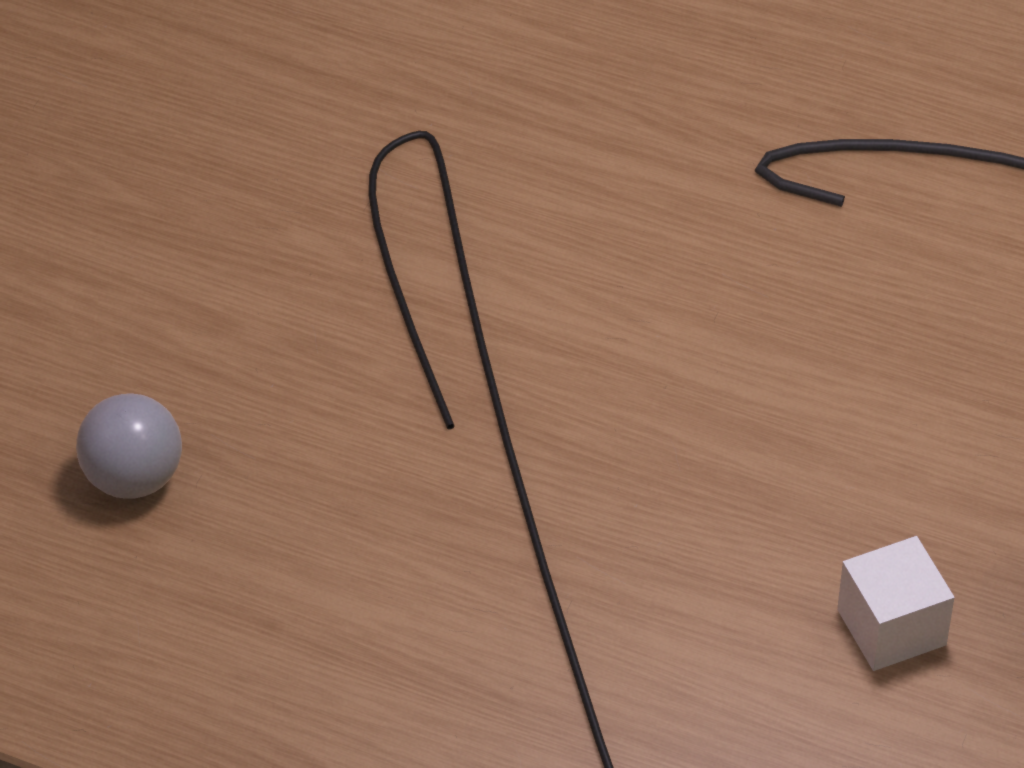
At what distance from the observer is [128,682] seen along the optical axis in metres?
1.275

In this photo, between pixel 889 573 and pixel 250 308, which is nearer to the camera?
pixel 889 573

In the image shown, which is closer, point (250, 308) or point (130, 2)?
point (250, 308)

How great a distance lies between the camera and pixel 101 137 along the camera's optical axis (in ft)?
4.792

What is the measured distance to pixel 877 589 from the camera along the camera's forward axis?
1260 millimetres

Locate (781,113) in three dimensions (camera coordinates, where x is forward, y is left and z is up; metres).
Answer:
(1.467, -0.120, 0.121)

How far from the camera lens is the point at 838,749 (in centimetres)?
125.2

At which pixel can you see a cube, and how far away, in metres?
[895,603], 1.256 metres

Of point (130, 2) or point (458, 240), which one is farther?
point (130, 2)

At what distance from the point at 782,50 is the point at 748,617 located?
317mm

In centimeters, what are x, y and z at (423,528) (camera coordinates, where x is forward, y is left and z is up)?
(132.1, 3.6, -5.8)

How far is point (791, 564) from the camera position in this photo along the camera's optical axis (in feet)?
4.291

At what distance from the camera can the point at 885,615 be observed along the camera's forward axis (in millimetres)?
1253

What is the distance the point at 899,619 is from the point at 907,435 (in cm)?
11.8

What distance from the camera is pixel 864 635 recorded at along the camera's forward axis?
50.07 inches

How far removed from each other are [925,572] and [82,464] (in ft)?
1.105

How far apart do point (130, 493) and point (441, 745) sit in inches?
6.59

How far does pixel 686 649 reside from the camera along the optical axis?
50.48 inches
